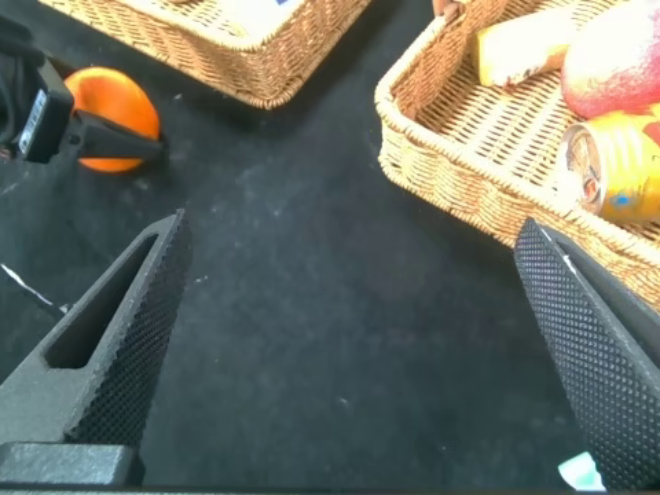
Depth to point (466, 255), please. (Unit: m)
0.295 m.

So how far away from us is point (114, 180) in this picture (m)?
0.363 m.

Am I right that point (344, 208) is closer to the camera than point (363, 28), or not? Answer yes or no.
Yes.

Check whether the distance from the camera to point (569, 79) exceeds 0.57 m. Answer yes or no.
No.

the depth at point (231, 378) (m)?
0.285 m.

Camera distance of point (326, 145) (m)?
0.347 m.

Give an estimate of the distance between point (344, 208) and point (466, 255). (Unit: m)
0.090 m.

